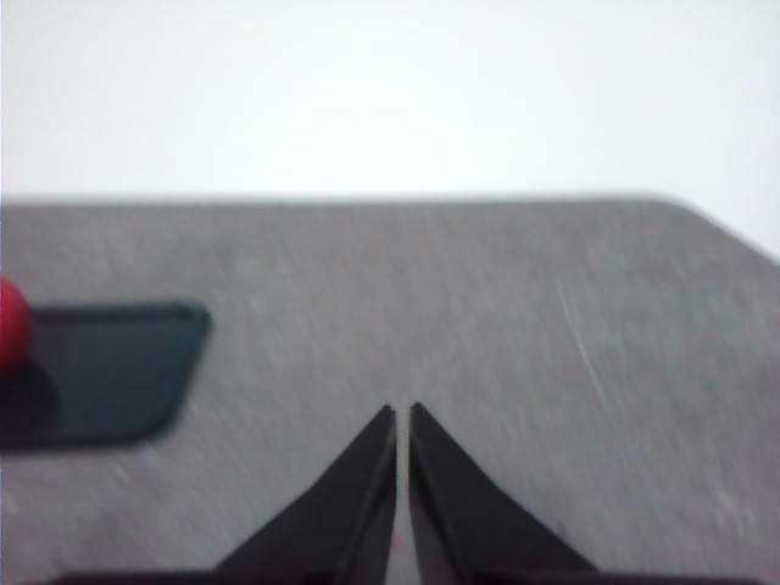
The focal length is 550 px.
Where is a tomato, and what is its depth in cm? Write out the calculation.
Position in the image: (9, 322)
Edge pixels: (15, 285), (15, 365)
Size in the image = 365 - 285 = 80 px
True size ≈ 5.3 cm
Distance from the camera = focal length × true size / size in the image = 550 × 5.3 / 80 = 36.4 cm
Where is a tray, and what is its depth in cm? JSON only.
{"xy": [102, 372], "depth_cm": 38.9}
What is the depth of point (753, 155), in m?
0.75
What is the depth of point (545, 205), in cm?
75.6
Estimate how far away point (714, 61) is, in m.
0.69
